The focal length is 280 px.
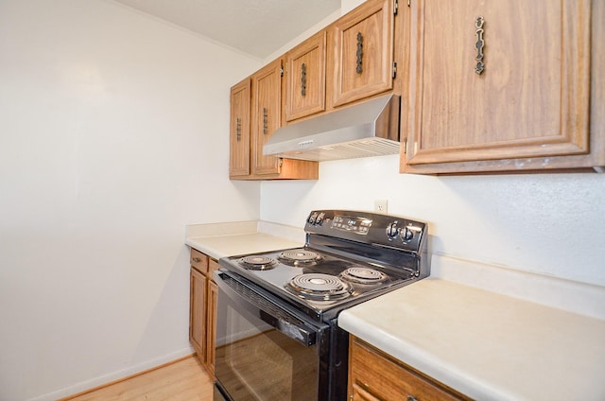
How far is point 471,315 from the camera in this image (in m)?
0.88

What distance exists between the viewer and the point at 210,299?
6.10 feet

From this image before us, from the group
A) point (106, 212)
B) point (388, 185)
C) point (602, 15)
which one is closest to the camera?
point (602, 15)

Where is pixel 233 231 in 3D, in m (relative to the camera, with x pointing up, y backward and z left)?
(-0.26, -2.40, 0.58)

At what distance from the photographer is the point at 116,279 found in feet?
6.22

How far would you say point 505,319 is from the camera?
0.86 metres

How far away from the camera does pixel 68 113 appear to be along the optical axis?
5.61 feet

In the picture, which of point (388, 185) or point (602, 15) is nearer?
point (602, 15)

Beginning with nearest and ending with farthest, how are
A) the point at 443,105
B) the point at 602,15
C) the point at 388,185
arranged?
the point at 602,15, the point at 443,105, the point at 388,185

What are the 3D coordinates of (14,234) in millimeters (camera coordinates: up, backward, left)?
(-189, -1582, 1620)

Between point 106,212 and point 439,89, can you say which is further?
point 106,212

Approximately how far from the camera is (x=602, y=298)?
0.87m

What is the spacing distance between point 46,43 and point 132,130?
2.02ft

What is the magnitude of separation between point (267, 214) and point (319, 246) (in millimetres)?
911

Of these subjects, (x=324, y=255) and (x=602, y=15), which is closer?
(x=602, y=15)

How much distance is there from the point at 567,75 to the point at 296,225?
1709mm

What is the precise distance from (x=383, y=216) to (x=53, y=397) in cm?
222

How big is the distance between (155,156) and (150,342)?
1.34 metres

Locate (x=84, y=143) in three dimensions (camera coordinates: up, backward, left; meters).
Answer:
(0.36, -1.77, 1.37)

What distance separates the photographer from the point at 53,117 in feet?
5.47

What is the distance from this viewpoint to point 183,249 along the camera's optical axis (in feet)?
7.11

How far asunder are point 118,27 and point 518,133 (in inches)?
90.7

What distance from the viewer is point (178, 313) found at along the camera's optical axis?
7.04 ft
